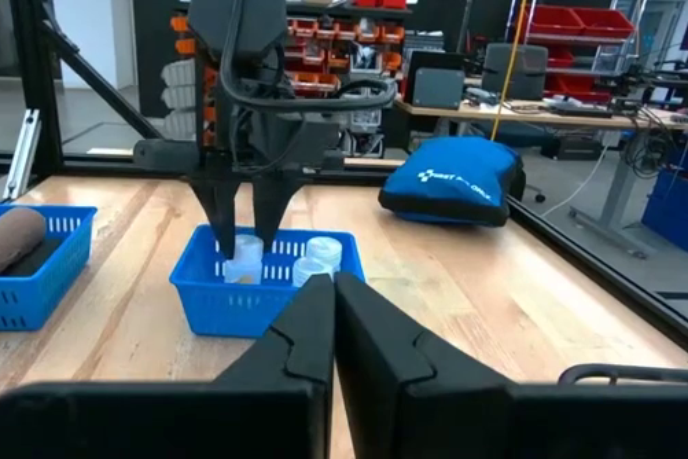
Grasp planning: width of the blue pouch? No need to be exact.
16 centimeters
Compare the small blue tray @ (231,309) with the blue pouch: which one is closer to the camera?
the small blue tray
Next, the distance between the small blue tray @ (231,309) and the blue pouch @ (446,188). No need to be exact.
36 centimeters
